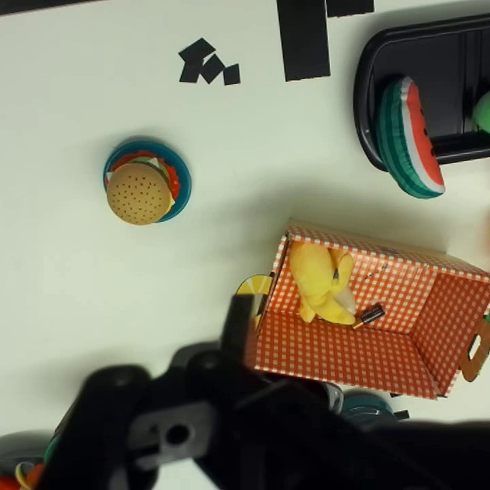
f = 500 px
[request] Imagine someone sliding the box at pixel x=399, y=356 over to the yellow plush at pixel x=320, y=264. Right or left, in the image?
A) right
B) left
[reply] B
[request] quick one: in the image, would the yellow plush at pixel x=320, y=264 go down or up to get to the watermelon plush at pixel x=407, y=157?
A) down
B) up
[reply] B
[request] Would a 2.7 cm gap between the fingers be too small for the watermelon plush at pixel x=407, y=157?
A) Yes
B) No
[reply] A
